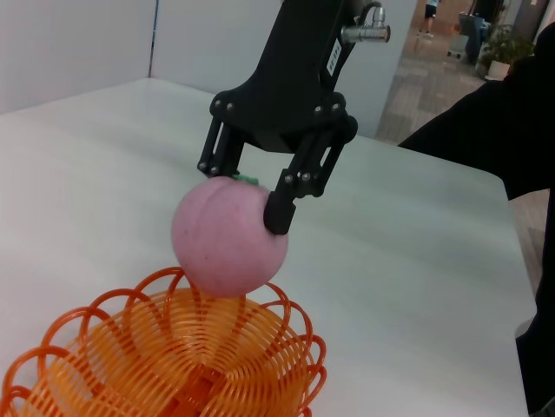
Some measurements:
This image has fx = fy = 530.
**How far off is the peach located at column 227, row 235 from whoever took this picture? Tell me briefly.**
25.0cm from the camera.

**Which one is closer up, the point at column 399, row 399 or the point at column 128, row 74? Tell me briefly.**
The point at column 399, row 399 is nearer.

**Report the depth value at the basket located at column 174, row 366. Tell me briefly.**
Looks like 29.7cm.

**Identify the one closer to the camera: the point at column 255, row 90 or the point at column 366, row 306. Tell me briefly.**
It looks like the point at column 255, row 90 is nearer.

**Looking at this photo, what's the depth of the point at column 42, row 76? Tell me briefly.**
Around 65.3cm.

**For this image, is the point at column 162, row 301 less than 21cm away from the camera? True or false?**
False

